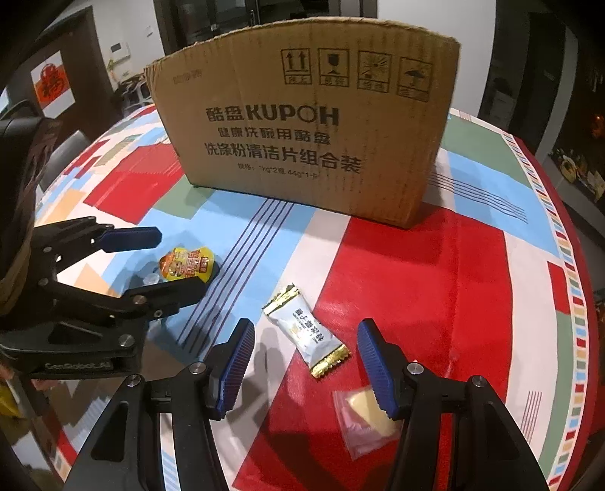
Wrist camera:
Question: So is point column 251, row 274 further from the camera than 0.4 metres, would you say?
Answer: No.

Question: So is point column 372, row 325 further from the camera than 0.048 metres, would you say?
Answer: Yes.

Question: So is point column 115, row 295 further from the camera than 0.3 metres, would you say?
Answer: No.

Question: So is point column 319, row 314 further from the camera than 0.09 metres, would you say?
Answer: Yes.

Question: So is point column 445, row 205 further from the camera than 0.4 metres, would you say?
Answer: No.

Question: So is point column 452, row 196 further from the camera than 0.13 metres, would you say?
Answer: Yes.

